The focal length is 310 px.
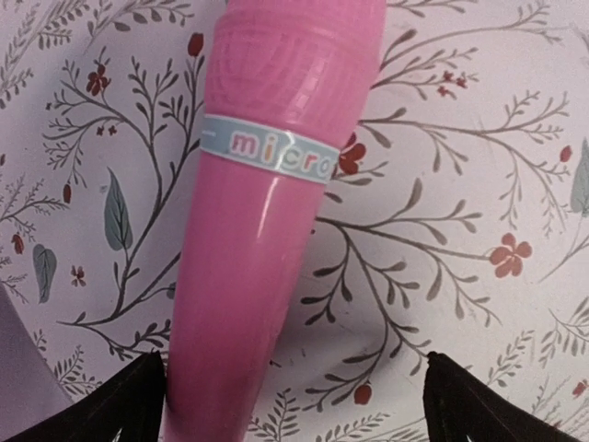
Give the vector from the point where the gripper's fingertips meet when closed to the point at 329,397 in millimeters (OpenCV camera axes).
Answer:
(15, 21, 19)

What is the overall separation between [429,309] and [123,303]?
0.404ft

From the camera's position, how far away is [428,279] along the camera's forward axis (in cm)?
10.3

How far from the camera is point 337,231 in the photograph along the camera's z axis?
4.14 inches

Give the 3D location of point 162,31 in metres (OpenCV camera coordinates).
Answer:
(-0.051, -0.074, 0.103)

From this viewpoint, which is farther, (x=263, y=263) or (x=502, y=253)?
(x=502, y=253)

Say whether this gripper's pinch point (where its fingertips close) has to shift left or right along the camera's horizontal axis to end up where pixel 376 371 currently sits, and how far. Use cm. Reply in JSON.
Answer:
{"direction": "right", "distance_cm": 3.3}

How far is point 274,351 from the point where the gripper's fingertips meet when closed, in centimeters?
2.0

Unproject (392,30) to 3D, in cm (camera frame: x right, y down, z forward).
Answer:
(3.6, -6.6, 9.5)

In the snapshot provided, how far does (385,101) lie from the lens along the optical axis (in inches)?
3.87

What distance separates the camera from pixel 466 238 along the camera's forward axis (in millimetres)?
100

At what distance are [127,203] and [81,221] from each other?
28 millimetres

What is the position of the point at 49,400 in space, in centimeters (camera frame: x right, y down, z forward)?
(-15.6, 11.8, 13.6)

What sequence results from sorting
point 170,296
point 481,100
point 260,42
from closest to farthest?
1. point 260,42
2. point 481,100
3. point 170,296

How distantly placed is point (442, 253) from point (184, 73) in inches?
4.50

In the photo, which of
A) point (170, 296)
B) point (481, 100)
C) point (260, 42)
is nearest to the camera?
point (260, 42)

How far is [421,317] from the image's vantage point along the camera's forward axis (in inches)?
4.14

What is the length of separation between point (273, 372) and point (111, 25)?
16.3 cm

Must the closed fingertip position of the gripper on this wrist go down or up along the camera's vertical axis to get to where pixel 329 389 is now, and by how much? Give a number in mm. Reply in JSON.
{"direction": "down", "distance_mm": 17}

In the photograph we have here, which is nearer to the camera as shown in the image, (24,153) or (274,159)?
(274,159)

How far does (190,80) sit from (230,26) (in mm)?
42

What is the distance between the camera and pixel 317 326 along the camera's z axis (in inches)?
4.32

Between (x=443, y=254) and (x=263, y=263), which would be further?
(x=443, y=254)

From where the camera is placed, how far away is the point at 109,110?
0.109 metres

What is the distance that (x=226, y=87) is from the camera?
70 millimetres

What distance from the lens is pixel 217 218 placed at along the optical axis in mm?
73
